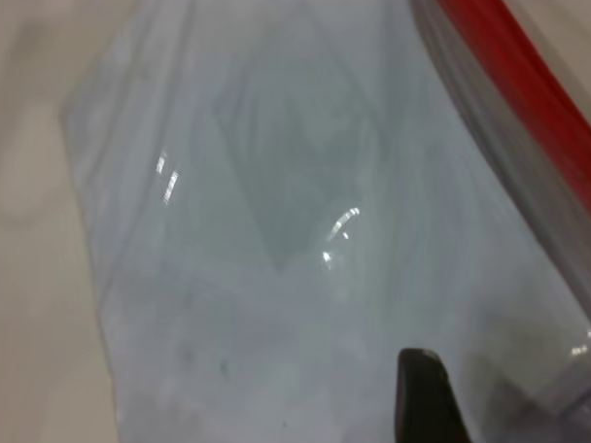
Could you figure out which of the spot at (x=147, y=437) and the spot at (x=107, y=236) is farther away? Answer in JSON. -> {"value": "spot at (x=107, y=236)"}
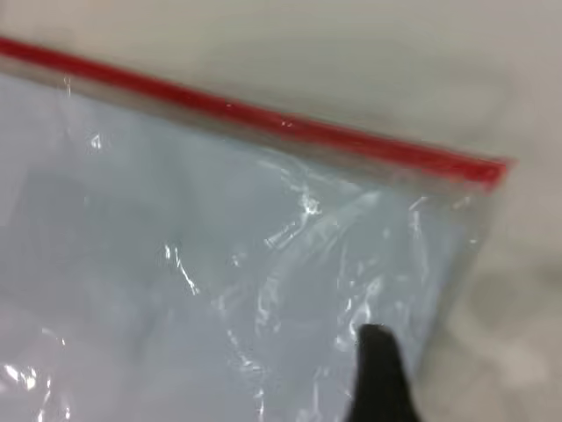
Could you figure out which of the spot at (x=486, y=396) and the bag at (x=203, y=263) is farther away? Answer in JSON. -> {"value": "bag at (x=203, y=263)"}
